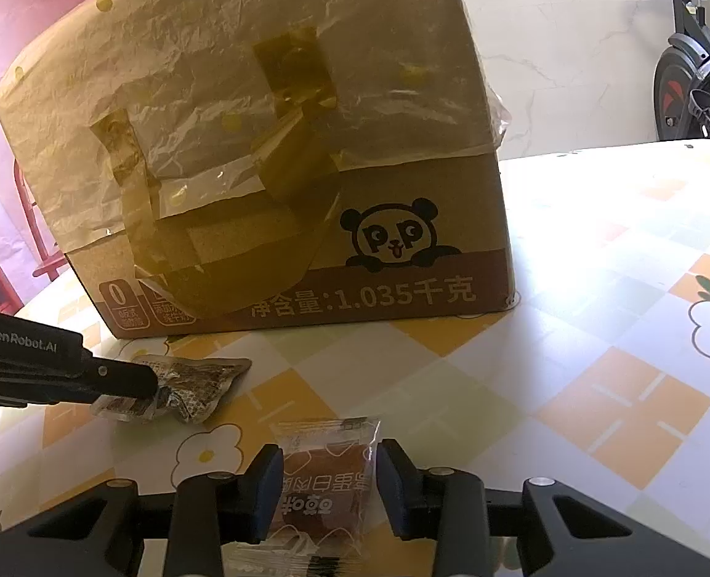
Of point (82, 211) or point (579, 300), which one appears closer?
point (579, 300)

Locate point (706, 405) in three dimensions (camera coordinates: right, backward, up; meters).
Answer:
(0.138, -0.136, -0.040)

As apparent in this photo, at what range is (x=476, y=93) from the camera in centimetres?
17.1

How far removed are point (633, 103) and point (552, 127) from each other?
0.330 metres

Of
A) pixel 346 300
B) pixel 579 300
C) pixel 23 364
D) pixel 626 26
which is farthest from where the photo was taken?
pixel 626 26

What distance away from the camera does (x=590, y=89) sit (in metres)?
1.331

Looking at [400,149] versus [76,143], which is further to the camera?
[76,143]

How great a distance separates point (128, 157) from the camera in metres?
0.224

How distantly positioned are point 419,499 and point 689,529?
3.82 inches

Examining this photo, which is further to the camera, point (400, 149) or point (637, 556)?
point (400, 149)

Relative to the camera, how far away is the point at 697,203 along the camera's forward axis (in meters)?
0.264

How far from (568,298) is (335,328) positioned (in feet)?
0.415

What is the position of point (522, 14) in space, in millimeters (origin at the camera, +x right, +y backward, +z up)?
(561, -1265, 923)

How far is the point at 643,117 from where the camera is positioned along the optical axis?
1317 millimetres

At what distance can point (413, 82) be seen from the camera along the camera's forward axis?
0.173m

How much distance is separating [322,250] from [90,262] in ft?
0.573

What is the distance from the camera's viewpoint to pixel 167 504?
83 millimetres

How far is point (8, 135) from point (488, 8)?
4.919ft

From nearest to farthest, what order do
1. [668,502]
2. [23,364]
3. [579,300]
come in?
[668,502], [23,364], [579,300]

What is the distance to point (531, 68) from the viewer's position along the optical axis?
1356 millimetres

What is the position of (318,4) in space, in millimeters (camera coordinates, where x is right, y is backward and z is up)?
(-13, -162, 117)

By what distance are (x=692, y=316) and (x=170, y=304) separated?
30.1 cm

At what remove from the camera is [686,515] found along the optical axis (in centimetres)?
10.6
